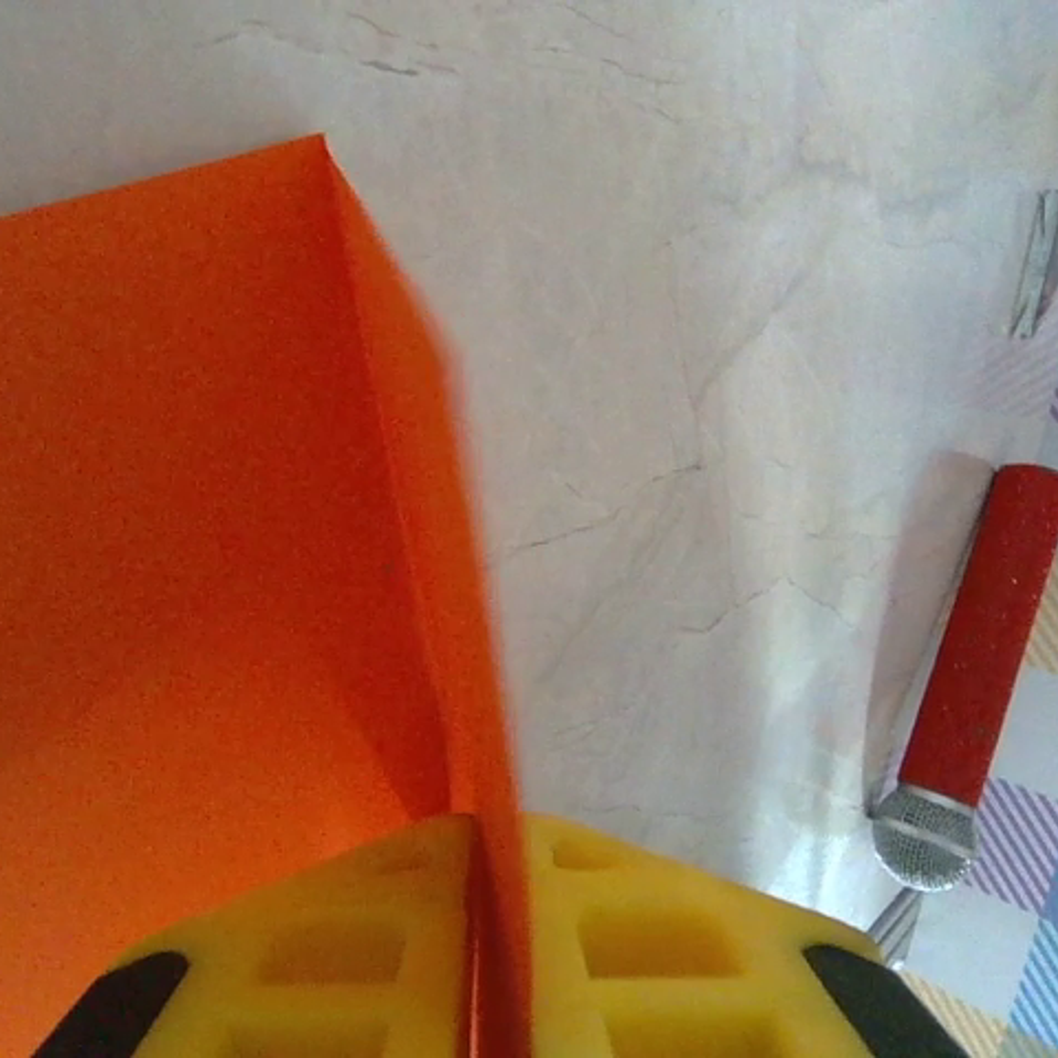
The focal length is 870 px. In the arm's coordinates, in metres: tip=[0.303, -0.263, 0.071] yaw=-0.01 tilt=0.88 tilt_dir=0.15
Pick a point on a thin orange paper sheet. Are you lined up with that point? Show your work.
Thin orange paper sheet: at (139, 644)
Spot straight below the gripper: (233, 717)
Gap right in the image: about -0.011 m
Gap up in the image: about 0.016 m
Image right, in the arm's axes = (cos(yaw), sin(yaw)) = (cos(-0.01), sin(-0.01)) = (1.000, -0.010)
Image up, in the arm's axes = (-sin(yaw), cos(yaw)) = (0.010, 1.000)
Move = gap right * image right + gap up * image up = -0.011 * (1.000, -0.010) + 0.016 * (0.010, 1.000) = (-0.011, 0.016) m
Target = tip + move = (0.303, -0.263) + (-0.011, 0.016) = (0.292, -0.247) m
Length of the move = sqrt((-0.011)^2 + 0.016^2) = 0.019 m
Lined up (within 0.02 m)? 0.019 < 0.02, so yes
